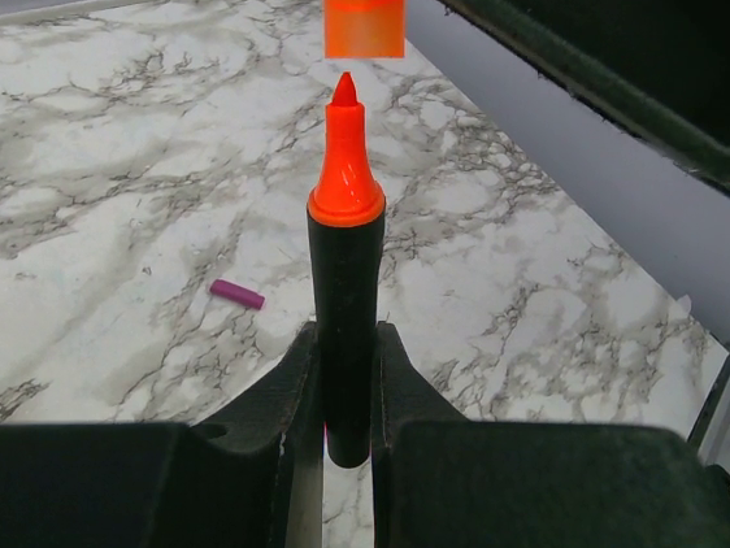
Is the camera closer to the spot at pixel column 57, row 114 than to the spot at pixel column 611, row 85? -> No.
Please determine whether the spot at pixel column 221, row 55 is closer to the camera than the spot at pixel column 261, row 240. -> No.
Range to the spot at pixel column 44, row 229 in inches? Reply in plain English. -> I'd say 15.1 in.
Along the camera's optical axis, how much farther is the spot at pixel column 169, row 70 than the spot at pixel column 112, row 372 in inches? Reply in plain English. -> About 6.2 in further away.
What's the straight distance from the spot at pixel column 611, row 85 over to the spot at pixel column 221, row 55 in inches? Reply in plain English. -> Straight line: 21.5 in.
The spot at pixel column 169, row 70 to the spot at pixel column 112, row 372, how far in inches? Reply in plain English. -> That's roughly 12.3 in.
